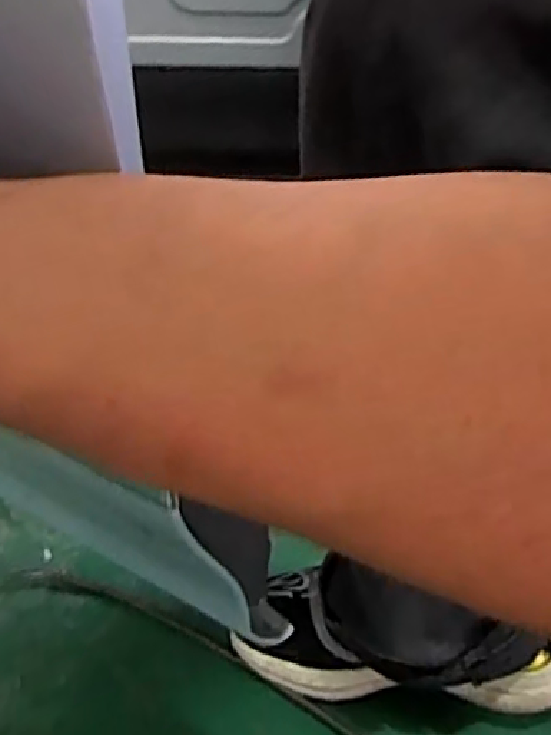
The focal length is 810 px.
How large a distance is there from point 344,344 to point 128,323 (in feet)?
0.14

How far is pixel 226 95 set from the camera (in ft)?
2.88

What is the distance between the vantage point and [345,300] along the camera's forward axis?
0.15 meters

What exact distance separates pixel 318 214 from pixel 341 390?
3.7cm

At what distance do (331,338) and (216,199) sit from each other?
0.04 metres

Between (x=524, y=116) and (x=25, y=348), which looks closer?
(x=25, y=348)

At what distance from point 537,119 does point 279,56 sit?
1.858ft

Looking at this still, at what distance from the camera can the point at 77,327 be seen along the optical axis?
15.6 cm

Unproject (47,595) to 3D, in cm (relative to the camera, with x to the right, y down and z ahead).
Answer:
(-21.7, 21.7, 74.3)

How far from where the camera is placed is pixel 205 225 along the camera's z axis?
0.533 ft

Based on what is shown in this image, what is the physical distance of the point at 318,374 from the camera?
14.8cm

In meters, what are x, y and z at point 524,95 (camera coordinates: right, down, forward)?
(0.097, -0.106, 0.332)

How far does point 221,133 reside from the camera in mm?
909

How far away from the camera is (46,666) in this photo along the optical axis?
2.249 feet

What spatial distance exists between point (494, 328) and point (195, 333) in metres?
0.05

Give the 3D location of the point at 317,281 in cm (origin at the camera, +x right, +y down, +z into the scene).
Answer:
(0.7, -1.6, 15.3)

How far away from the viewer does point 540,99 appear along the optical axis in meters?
0.34

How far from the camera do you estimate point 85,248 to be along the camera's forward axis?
6.35 inches

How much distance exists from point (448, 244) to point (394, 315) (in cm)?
1.7

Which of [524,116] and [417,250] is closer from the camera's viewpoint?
[417,250]
